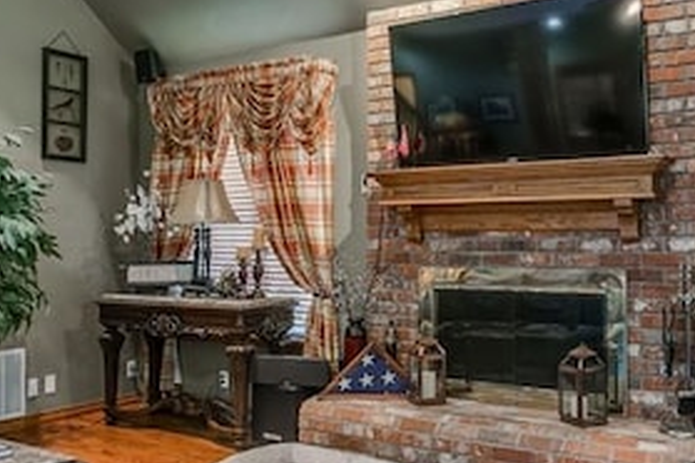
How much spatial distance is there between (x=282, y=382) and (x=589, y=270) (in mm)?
1720

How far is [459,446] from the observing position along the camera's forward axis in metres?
3.61

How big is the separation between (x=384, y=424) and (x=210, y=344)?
1.87 metres

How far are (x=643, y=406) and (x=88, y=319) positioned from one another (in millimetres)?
3689

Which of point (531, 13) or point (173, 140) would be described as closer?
point (531, 13)

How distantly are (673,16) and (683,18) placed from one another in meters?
0.05

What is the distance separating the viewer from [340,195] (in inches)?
191

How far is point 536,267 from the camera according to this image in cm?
400

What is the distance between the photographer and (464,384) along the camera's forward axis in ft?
13.7

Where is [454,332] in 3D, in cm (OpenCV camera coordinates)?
(58, 54, 425)

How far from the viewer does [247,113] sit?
508 cm

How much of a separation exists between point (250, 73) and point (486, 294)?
83.1 inches

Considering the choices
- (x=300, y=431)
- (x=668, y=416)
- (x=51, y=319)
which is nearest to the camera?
(x=668, y=416)

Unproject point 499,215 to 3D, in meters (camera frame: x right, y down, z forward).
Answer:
(0.80, -0.08, 4.12)

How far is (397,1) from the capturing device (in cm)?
450

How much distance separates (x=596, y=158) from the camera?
12.0 feet

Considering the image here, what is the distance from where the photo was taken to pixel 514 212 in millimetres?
4066

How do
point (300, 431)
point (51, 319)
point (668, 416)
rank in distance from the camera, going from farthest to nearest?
point (51, 319)
point (300, 431)
point (668, 416)

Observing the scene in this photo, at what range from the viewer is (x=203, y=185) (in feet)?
15.9

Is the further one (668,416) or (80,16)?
(80,16)

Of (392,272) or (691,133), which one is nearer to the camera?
(691,133)

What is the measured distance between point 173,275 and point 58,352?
0.99 meters

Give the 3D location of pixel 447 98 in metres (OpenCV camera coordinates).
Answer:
(0.52, -0.69, 4.14)
